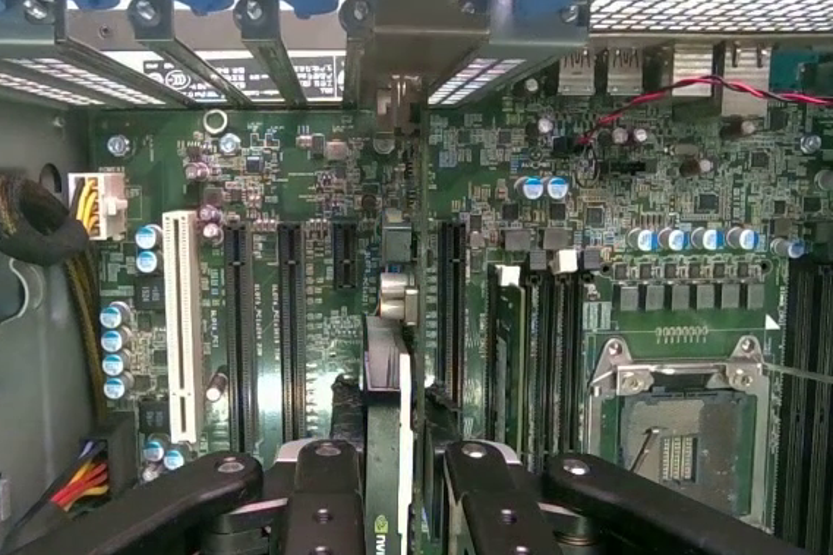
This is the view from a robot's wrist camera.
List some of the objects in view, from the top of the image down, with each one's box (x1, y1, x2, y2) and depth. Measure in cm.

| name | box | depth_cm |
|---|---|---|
| green motherboard | [92, 94, 833, 529] | 22.4 |
| white power connector | [69, 173, 127, 240] | 19.8 |
| white PCI slot | [163, 211, 205, 444] | 21.0 |
| black expansion slot | [436, 221, 467, 407] | 22.1 |
| black expansion slot | [332, 221, 359, 290] | 21.6 |
| black expansion slot | [278, 223, 306, 441] | 21.4 |
| black expansion slot | [224, 224, 258, 452] | 21.3 |
| silver capacitor | [100, 302, 132, 329] | 21.4 |
| silver capacitor | [101, 350, 132, 376] | 21.5 |
| silver capacitor | [104, 372, 133, 400] | 21.6 |

